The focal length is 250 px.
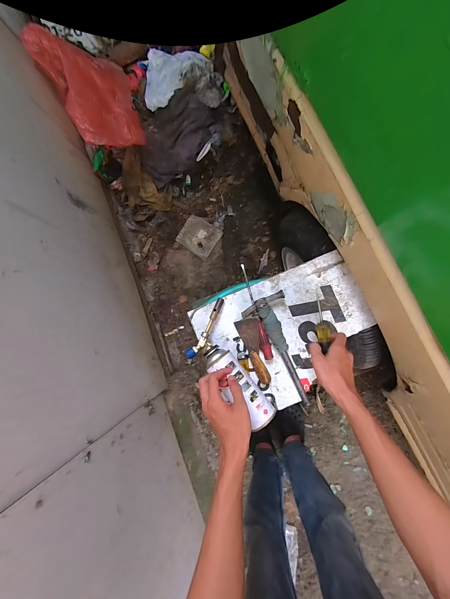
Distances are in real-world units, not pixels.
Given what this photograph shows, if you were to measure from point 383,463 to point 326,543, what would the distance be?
0.32 m

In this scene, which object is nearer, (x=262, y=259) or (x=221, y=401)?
(x=221, y=401)

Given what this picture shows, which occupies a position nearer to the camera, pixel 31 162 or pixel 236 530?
pixel 236 530

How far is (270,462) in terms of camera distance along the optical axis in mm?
887

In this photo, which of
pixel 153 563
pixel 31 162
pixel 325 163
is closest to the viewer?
pixel 325 163

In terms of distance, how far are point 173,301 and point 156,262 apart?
7.11 inches

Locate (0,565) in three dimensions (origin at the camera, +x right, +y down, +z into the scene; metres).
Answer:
(-0.265, 0.314, 0.295)

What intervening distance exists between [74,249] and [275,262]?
2.475 feet

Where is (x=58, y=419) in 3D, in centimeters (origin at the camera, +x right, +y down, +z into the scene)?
(-29.1, 21.0, 43.6)

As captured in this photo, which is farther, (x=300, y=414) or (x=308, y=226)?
(x=300, y=414)

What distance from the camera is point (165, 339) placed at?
1.05 metres

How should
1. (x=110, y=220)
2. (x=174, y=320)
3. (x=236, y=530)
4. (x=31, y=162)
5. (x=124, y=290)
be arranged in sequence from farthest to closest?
(x=174, y=320) → (x=110, y=220) → (x=124, y=290) → (x=31, y=162) → (x=236, y=530)

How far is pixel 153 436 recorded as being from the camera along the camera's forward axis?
688mm

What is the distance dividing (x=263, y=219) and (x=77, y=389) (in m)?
0.90

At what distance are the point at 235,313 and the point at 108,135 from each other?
773 mm

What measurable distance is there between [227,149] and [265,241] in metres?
0.41

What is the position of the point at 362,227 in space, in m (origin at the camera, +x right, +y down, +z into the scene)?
(0.215, -0.113, 0.391)

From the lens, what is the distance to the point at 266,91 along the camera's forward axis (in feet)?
1.58

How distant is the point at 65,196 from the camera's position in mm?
713

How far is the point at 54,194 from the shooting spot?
669mm

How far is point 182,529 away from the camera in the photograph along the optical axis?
644mm

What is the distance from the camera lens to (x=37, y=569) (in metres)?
0.32

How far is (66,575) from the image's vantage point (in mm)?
353
